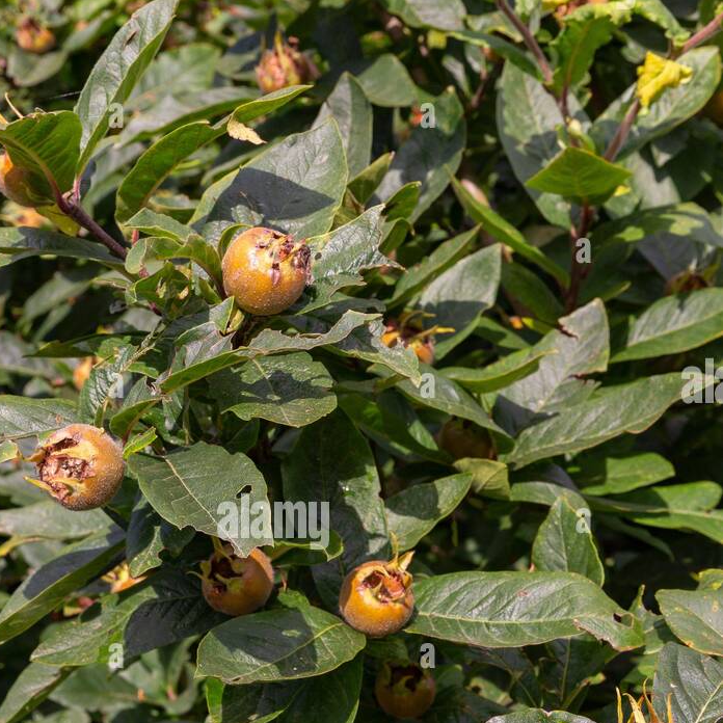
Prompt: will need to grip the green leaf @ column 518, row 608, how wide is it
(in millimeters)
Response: 31 mm.

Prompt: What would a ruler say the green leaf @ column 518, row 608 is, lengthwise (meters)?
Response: 0.088 m.

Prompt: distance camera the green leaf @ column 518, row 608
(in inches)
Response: 26.9 in.

